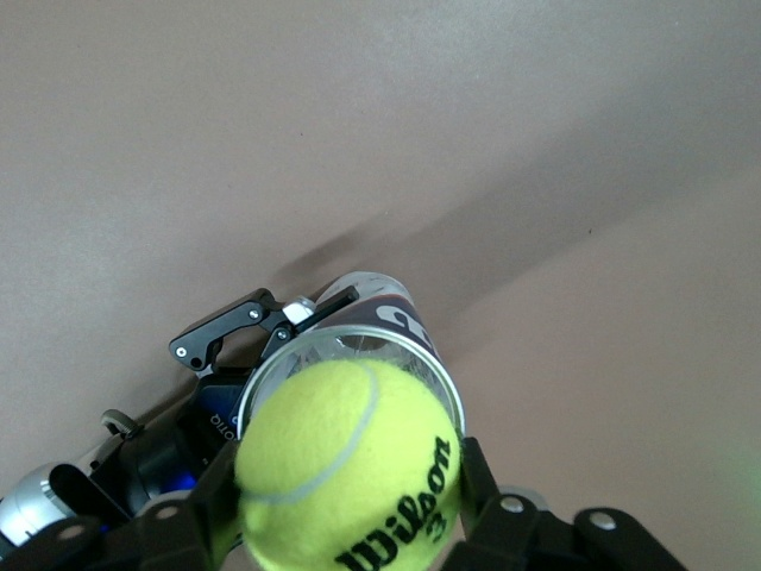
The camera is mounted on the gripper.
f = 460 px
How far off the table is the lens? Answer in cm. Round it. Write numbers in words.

thirty-four centimetres

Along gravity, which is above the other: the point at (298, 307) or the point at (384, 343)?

the point at (384, 343)

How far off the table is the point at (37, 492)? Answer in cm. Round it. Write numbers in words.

seventeen centimetres

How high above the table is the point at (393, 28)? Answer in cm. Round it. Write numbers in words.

zero centimetres

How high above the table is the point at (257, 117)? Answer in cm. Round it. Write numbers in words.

zero centimetres

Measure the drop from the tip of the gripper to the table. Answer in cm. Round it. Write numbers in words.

twenty centimetres

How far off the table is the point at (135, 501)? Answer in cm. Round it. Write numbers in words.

twelve centimetres

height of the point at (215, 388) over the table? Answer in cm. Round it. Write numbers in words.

ten centimetres

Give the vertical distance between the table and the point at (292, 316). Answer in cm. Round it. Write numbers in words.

ten centimetres

